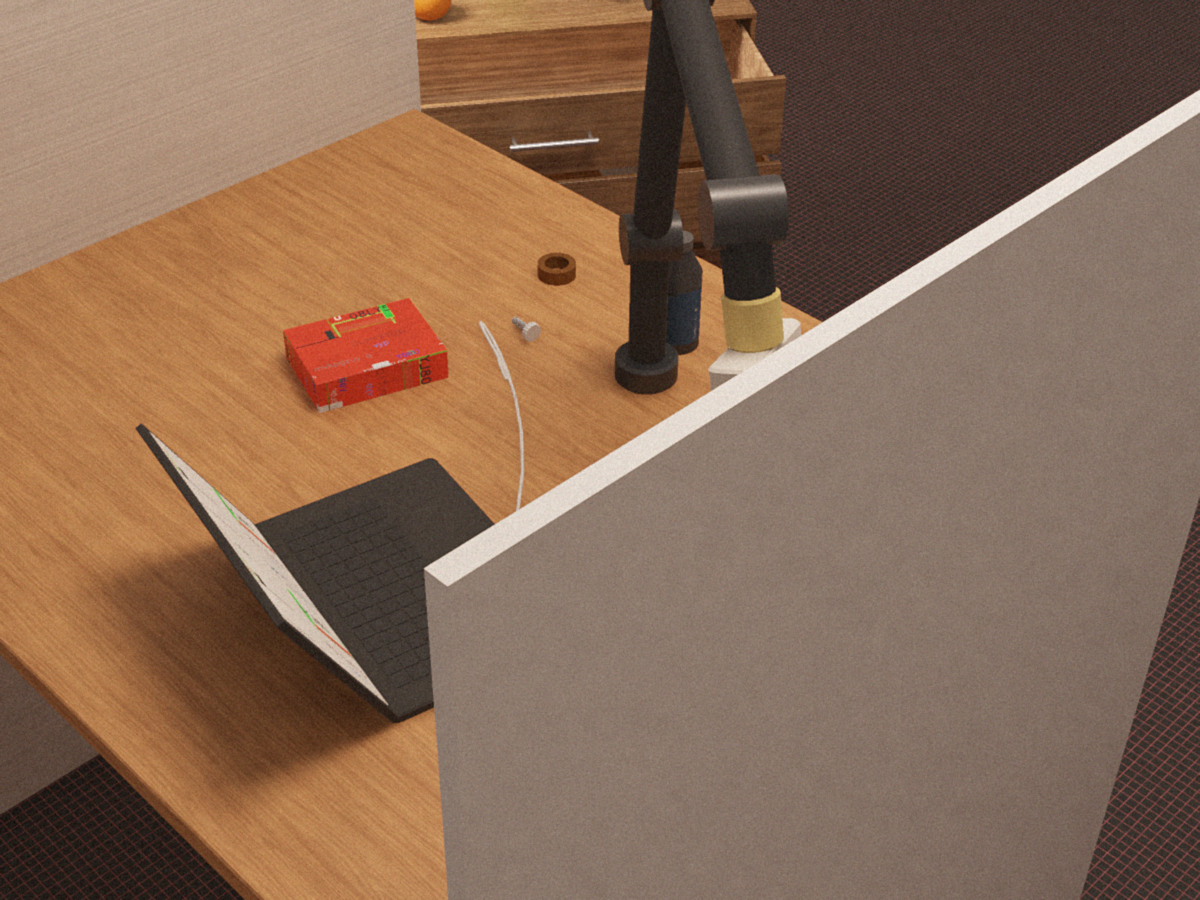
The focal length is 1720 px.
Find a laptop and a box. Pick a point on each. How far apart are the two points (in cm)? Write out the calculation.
Laptop: pixel (347, 570), depth: about 177.1 cm
Box: pixel (365, 354), depth: about 201.9 cm
Gap in the image plane: about 23.7 cm
Depth gap = 201.9 - 177.1 = 24.8 cm
Total distance = sqrt(gap in the image plane^2 + depth gap^2) = sqrt(23.7^2 + 24.8^2) = 34.3 cm
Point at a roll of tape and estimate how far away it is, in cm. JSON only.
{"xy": [554, 263], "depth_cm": 224.2}
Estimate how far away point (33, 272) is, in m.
2.23
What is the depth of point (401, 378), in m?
2.02
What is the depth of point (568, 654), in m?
1.07
